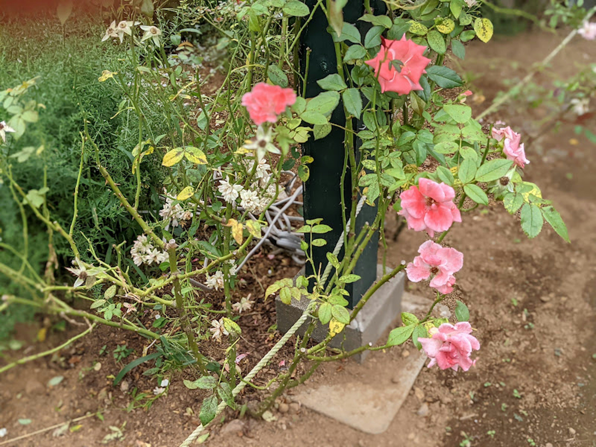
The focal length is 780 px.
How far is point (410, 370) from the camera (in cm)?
137.6
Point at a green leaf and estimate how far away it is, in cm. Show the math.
Position in the image: (133, 366)
Edges: (112, 382), (158, 352)
Span in pixels = √((158 − 112)² + (382 − 352)²) = 55 px
True span ≈ 8.5 cm
Depth = focal length × true span ÷ span in pixels = 780 × 8.5 ÷ 55 = 120.5 cm
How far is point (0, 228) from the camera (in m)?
0.792
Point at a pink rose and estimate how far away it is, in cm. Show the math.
Position in the image: (406, 69)
Edges: (397, 92), (404, 34)
Span in pixels = √((404 − 397)² + (92 − 34)²) = 58 px
True span ≈ 7.3 cm
Depth = focal length × true span ÷ span in pixels = 780 × 7.3 ÷ 58 = 98.2 cm
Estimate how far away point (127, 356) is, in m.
1.206
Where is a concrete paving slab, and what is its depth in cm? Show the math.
Position in the image: (369, 392)
Edges: (331, 417), (447, 311)
Span in pixels = √((447 − 331)² + (417 − 311)²) = 157 px
True span ≈ 27.1 cm
Depth = focal length × true span ÷ span in pixels = 780 × 27.1 ÷ 157 = 134.6 cm
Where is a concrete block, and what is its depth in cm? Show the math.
Position in the image: (362, 322)
Edges: (278, 329), (400, 307)
Span in pixels = √((400 − 278)² + (329 − 307)²) = 124 px
True span ≈ 21.8 cm
Depth = focal length × true span ÷ span in pixels = 780 × 21.8 ÷ 124 = 137.1 cm
